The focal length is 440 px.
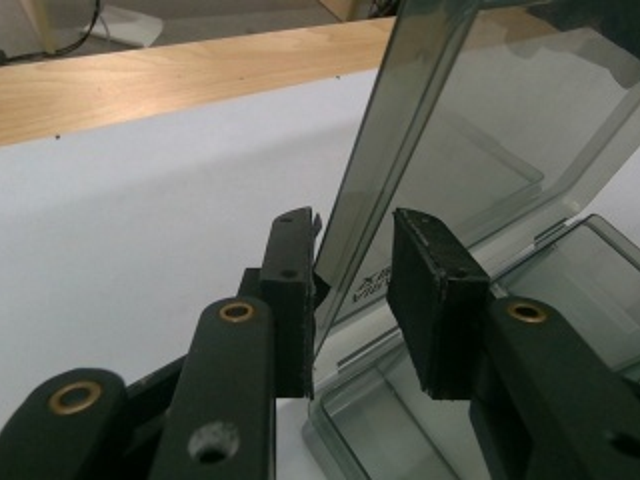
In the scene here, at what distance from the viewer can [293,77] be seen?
36.4 centimetres

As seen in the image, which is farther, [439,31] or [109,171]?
[109,171]

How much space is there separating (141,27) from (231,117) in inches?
58.88

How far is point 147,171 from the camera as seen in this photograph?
0.238 meters

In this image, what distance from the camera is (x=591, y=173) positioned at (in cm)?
22.3

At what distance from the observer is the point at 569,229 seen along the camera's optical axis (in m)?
0.236

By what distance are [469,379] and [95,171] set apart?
0.724 feet

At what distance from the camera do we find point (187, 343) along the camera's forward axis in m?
0.187

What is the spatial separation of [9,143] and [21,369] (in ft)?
0.511

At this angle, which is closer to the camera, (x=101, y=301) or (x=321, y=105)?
(x=101, y=301)

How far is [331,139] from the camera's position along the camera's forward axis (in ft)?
0.959

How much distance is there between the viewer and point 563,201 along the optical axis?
23.1 cm

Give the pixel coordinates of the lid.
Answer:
(487, 131)

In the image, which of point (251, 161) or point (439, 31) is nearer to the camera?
point (439, 31)

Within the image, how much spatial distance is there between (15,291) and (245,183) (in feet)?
0.406

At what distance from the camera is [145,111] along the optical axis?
0.297 m

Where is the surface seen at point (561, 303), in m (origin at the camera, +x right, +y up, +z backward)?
(0.122, -0.032, -0.221)

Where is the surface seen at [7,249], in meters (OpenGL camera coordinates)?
(-0.141, -0.004, -0.192)
